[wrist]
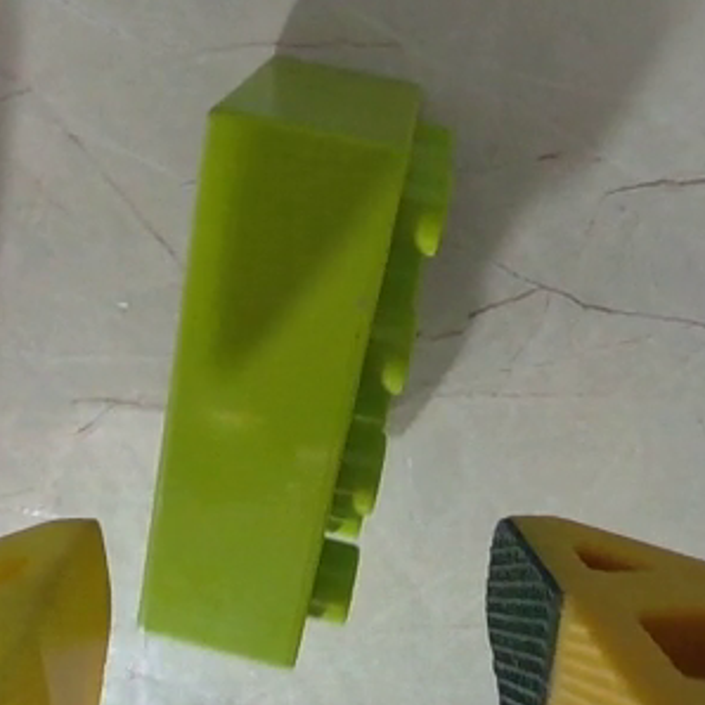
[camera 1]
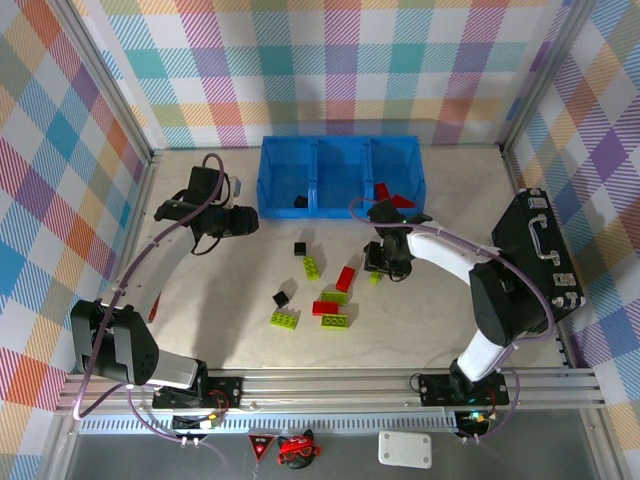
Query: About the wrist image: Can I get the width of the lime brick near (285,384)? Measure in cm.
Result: 2.4 cm
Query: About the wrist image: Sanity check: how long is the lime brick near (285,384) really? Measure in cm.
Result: 6.8 cm
